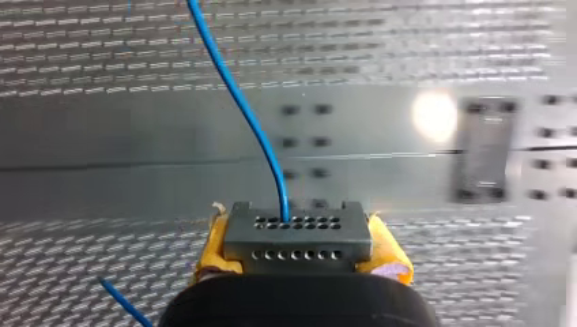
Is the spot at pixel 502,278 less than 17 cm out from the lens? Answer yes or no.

no

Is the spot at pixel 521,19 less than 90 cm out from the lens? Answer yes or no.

yes

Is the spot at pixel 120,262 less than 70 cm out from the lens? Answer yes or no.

yes

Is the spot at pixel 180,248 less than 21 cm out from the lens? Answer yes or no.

no

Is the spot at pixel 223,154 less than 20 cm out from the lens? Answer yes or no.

no

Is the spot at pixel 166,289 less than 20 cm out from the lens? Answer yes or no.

no

